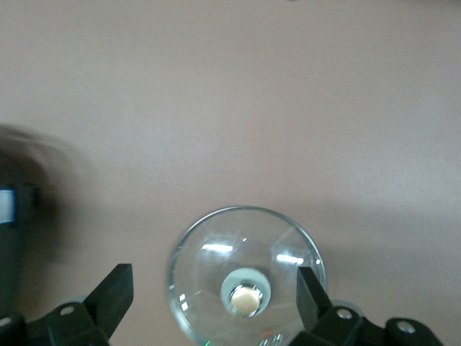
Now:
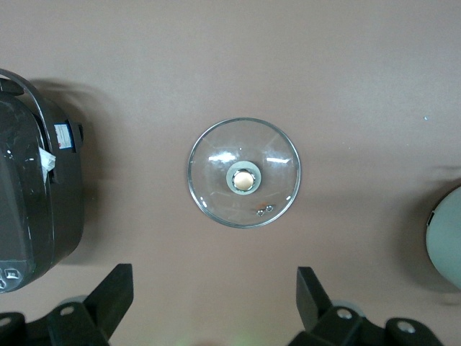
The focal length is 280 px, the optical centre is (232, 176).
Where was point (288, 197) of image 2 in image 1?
hidden
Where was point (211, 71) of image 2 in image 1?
[219, 142]
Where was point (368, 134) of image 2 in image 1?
[421, 249]
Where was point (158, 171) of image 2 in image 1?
[129, 262]
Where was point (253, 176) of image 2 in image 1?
[259, 293]
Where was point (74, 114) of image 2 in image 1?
[32, 173]
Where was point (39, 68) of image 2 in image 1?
[3, 110]
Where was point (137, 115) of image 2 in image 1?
[115, 185]
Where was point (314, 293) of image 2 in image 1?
on the gripper
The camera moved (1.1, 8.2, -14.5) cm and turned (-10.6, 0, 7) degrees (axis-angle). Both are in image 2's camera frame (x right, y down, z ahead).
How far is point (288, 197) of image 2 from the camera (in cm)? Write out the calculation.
In image 1: hidden, so can't triangulate
Estimated depth ≈ 60.0 cm
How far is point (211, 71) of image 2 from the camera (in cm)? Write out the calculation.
In image 1: (219, 142)
Lens distortion: small
With the camera's turn undone = (219, 142) rotated by (10.6, 0, -7) degrees = (211, 90)
Parallax in y = 90 - 71 = 19 px
Pixels from centre = 90 - 176 = -86 px
Depth = (focal length · move down - pixels from centre · move ahead) / parallax = (280 · 8.2 - (-86) · (-14.5)) / 19 = (2296 - 1247) / 19 = 1049 / 19 = 55.2 cm
